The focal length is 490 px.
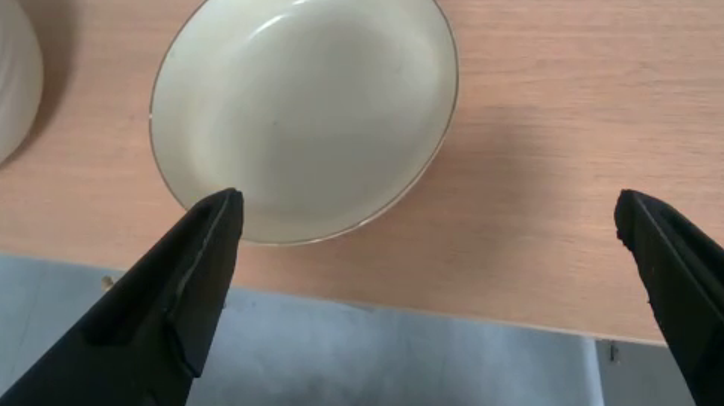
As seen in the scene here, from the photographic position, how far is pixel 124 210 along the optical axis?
0.250 meters

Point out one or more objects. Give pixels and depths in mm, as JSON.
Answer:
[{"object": "dish", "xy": [301, 95], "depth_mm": 250}]

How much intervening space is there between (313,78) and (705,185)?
0.188 meters

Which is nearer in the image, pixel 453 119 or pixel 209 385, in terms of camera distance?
pixel 453 119

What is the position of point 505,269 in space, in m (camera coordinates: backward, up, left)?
(-0.202, -0.028, -0.061)

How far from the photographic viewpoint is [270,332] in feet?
3.340

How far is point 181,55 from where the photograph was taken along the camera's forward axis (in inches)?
9.55

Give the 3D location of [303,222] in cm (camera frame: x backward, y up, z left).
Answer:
(-22.7, -0.9, 2.6)

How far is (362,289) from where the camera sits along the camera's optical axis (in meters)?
0.213

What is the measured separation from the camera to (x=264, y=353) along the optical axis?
101.2 centimetres

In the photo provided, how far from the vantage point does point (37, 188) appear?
10.49 inches

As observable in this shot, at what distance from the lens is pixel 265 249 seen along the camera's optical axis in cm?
22.7

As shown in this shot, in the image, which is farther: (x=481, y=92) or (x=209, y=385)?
(x=209, y=385)

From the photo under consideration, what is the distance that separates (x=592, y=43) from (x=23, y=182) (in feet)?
0.984

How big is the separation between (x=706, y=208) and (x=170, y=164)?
23.7cm

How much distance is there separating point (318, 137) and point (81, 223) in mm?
127

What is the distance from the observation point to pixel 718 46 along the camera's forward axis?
0.214 metres
